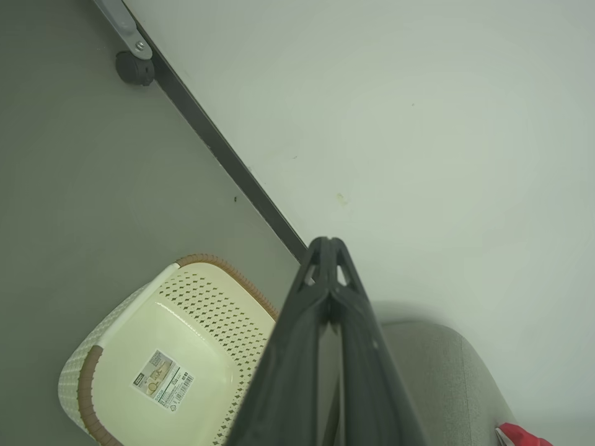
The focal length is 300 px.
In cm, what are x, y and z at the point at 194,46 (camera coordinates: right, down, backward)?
(-18.5, -32.1, -56.5)

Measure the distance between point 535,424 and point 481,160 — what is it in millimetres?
980

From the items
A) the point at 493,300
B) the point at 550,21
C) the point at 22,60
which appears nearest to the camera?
the point at 550,21

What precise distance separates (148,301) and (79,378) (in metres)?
0.22

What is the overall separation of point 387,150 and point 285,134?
7.98 inches

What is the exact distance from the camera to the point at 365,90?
1.674 ft

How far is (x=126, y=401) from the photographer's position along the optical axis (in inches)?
15.86

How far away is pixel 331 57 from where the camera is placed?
0.50 m

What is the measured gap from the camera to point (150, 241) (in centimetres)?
51.1

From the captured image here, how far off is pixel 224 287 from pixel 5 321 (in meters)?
0.25

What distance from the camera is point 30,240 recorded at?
15.34 inches

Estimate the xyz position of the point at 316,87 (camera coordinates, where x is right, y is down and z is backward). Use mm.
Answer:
(35, -240, -534)

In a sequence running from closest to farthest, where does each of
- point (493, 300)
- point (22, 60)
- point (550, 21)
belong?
point (550, 21)
point (22, 60)
point (493, 300)

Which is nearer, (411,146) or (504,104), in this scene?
(504,104)

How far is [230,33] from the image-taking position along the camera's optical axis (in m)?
0.53

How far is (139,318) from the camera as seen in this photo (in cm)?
45.4

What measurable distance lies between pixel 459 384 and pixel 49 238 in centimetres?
73.9

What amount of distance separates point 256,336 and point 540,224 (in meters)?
0.57

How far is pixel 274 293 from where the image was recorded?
682 millimetres

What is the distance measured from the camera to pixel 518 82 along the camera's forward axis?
427mm

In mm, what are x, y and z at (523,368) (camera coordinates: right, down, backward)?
(626, 405, -738)

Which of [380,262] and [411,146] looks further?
[380,262]
